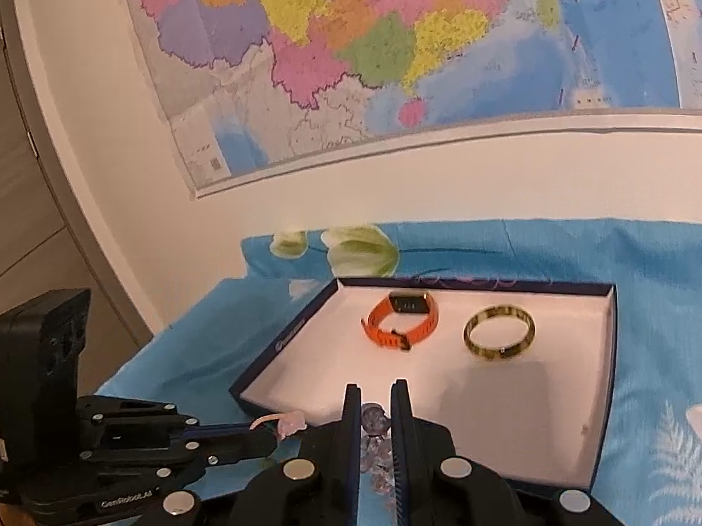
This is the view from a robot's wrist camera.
Plotting raw top-origin pixel (x, y) centers on a standard y-up chart, which point sits nearer the chart's top, the coloured map or the orange watch?

the orange watch

Sorting by position in the frame with the lowest in the image listed first, which of the orange watch or the coloured map comes first?

the orange watch

